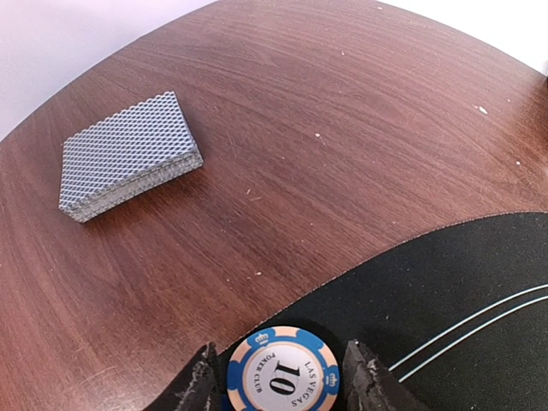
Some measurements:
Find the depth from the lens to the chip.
approx. 9.0 centimeters
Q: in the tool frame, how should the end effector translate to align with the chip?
right 0.0 centimeters; down 0.2 centimeters
